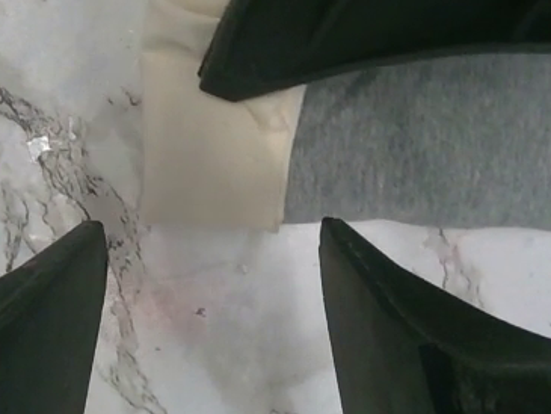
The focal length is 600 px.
Distance between end-effector fingertips and the grey fabric at (541, 142), in millimetres? Leave out the unit. 123
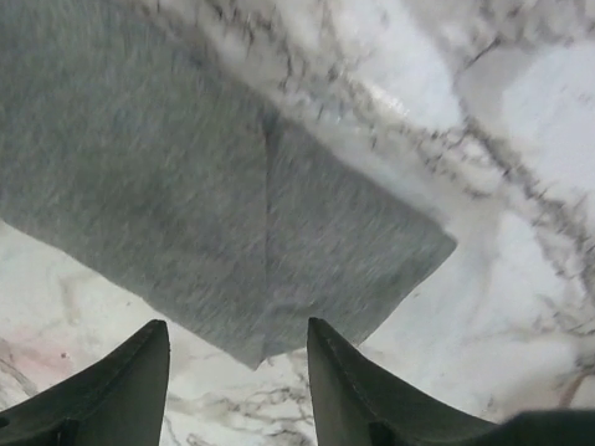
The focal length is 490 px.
Distance between end-effector fingertips and the grey fabric at (25, 87), in millimetres? Leave out the unit. 99
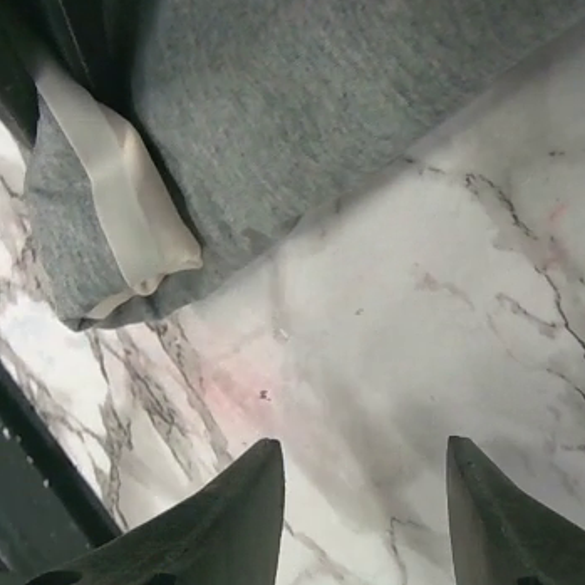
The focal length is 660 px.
Distance between end-effector fingertips and the grey knit underwear at (282, 76), in millimetres? Leave out the unit. 83
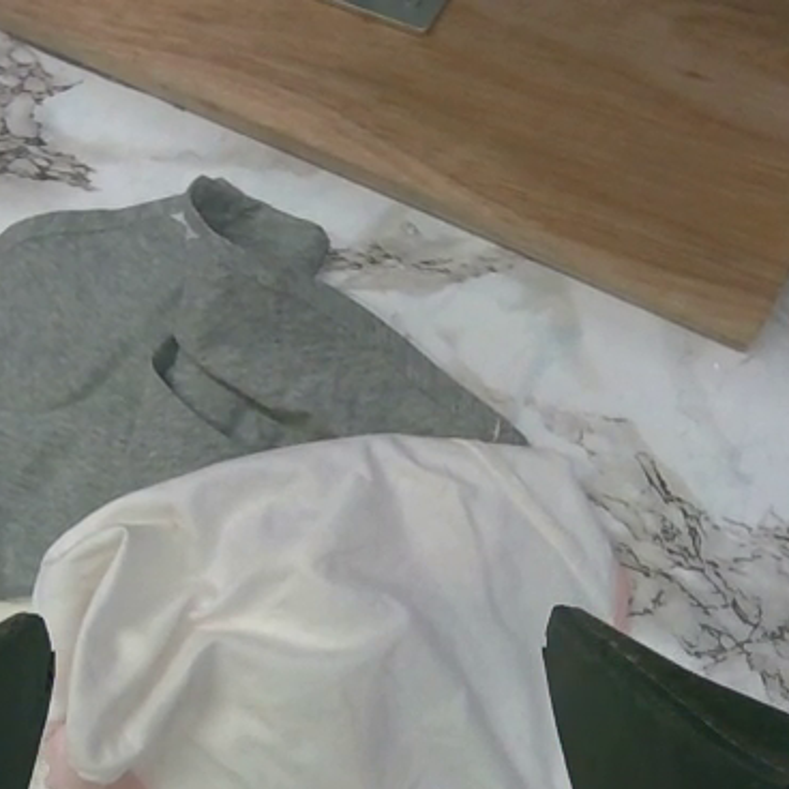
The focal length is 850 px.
Distance between end-effector fingertips and the white cloth at (296, 631), in millimetres? Leave out the unit. 112
